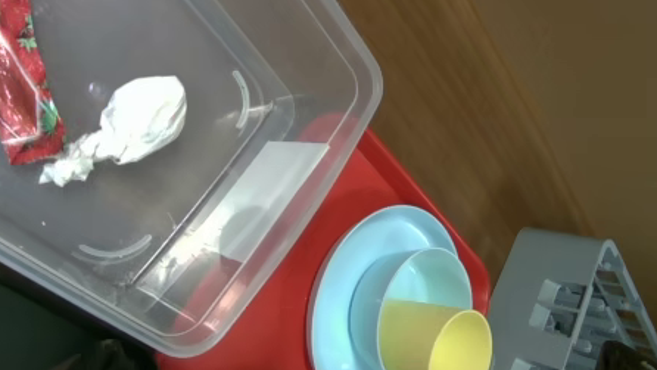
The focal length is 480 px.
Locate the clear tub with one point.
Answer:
[333, 70]

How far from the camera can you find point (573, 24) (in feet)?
1.51

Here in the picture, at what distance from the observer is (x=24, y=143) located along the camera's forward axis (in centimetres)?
24.6

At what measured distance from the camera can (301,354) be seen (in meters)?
0.36

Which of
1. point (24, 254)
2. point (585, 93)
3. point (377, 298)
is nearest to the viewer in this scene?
point (24, 254)

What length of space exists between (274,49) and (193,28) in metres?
0.05

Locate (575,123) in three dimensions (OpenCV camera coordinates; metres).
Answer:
(0.299, -0.075, 0.558)

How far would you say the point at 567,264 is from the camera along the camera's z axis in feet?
1.64

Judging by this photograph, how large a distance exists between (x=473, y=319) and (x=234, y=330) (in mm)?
173

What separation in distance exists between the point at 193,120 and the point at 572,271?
0.41 meters

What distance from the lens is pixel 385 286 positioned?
369 millimetres

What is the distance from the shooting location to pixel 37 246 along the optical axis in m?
0.25

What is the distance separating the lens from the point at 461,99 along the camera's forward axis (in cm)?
49.4

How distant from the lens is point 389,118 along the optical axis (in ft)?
1.40

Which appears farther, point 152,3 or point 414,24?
point 414,24

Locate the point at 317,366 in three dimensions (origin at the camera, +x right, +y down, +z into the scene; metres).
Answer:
(-0.008, 0.137, 0.360)

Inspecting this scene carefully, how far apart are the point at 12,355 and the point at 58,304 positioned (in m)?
0.03

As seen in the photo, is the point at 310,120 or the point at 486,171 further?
the point at 486,171
